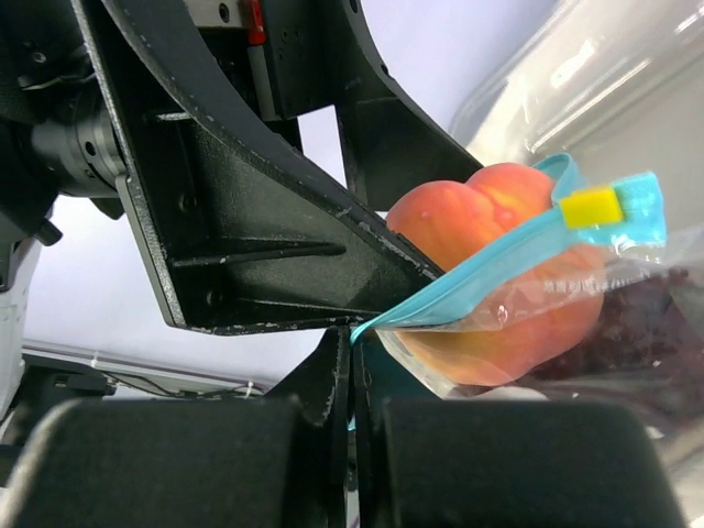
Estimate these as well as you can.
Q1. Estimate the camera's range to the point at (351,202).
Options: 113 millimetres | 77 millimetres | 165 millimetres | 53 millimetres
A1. 113 millimetres

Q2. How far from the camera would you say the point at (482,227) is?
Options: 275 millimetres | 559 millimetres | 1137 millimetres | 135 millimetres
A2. 135 millimetres

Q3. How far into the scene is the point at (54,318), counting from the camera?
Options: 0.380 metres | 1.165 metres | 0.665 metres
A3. 0.665 metres

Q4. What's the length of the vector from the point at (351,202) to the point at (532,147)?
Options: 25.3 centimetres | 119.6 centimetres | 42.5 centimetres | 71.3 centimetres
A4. 42.5 centimetres

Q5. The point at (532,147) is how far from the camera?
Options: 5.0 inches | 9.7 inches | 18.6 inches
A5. 18.6 inches

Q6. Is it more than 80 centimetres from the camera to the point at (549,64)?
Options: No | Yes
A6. No

